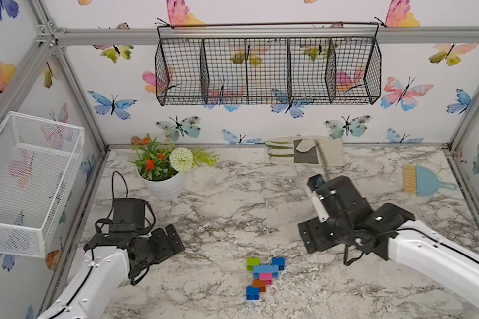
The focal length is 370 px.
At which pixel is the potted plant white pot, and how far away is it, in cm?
(162, 166), 99.3 cm
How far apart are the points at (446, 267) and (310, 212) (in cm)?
57.5
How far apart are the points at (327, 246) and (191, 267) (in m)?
0.39
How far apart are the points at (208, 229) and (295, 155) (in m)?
0.37
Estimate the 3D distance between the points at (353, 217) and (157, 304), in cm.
54.3
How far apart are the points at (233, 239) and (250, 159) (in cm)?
29.9
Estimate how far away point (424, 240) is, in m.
0.54
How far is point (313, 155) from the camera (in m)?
1.21
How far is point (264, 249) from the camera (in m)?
0.99
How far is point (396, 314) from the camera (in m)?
0.89
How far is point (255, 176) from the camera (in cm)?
116.0
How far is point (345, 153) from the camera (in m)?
1.22
